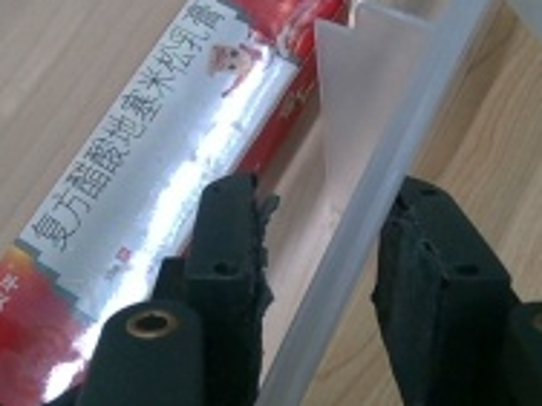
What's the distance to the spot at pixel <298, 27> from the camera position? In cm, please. 17.5 cm
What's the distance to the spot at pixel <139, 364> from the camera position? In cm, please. 6.6 cm
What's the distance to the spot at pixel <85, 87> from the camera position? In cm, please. 20.6 cm
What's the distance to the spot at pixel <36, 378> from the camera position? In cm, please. 14.7 cm
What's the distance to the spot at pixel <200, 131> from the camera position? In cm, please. 16.7 cm
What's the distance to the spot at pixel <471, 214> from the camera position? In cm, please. 18.4 cm
